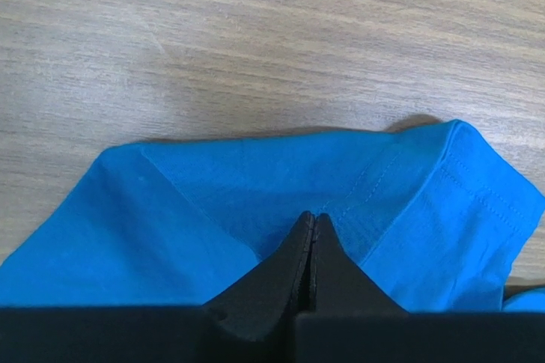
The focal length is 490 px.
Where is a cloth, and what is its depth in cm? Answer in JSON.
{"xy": [177, 213], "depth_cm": 18.4}
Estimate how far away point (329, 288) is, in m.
0.087
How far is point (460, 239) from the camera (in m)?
0.216
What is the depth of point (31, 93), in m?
0.173
